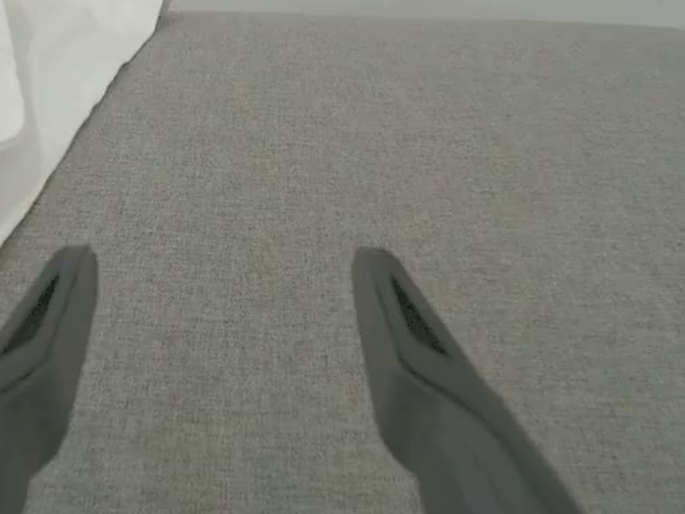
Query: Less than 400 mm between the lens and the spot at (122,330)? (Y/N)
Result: Y
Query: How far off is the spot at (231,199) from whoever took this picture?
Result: 25.7 cm
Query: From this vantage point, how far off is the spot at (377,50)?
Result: 37.9 cm
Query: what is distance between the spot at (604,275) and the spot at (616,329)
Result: 2.5 cm
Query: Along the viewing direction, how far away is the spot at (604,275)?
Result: 25.9 cm
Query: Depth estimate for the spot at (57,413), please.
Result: 8.4 cm
